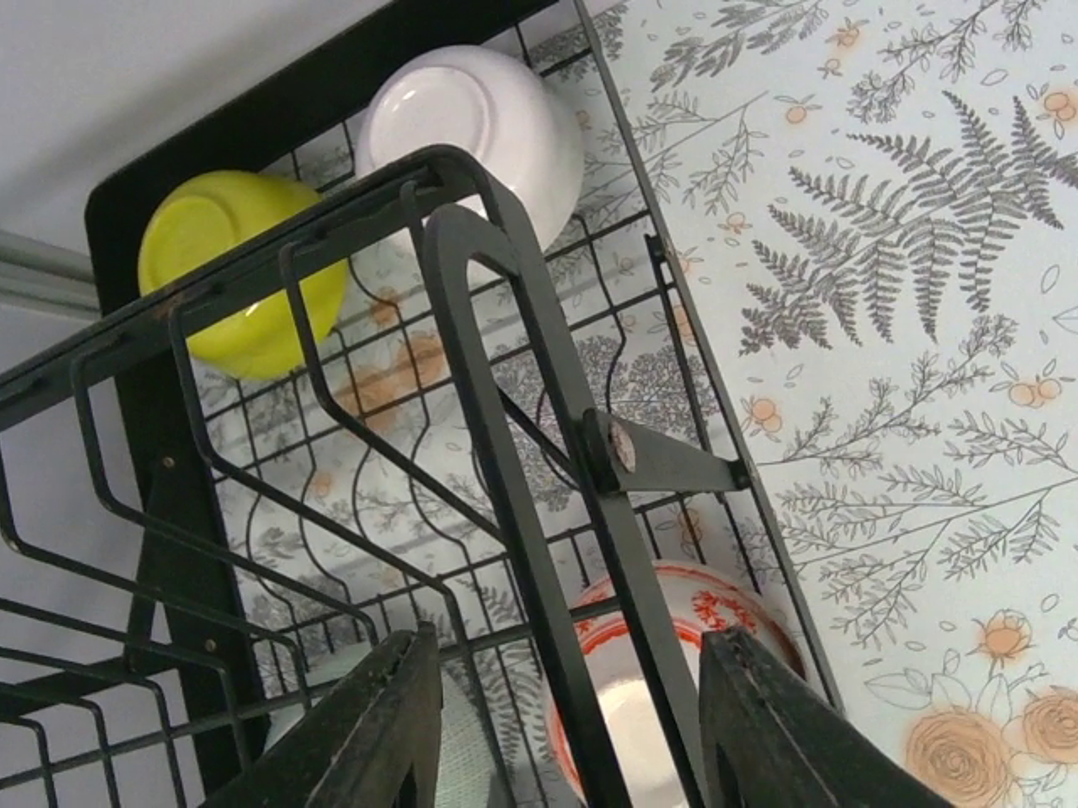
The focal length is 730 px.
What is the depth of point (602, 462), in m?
0.118
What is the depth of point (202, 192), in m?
0.356
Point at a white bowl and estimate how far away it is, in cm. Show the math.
Position in the image: (464, 100)
Edges: (378, 93), (581, 175)
Apparent span = sqrt((581 - 378)**2 + (175 - 93)**2) = 219 px
Physical span ~ 9.7 cm
Depth = focal length * physical span / apparent span = 730 * 9.7 / 219 = 32.3 cm
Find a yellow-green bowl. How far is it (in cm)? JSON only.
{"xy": [226, 206], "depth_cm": 35.2}
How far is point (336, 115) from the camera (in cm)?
38.9
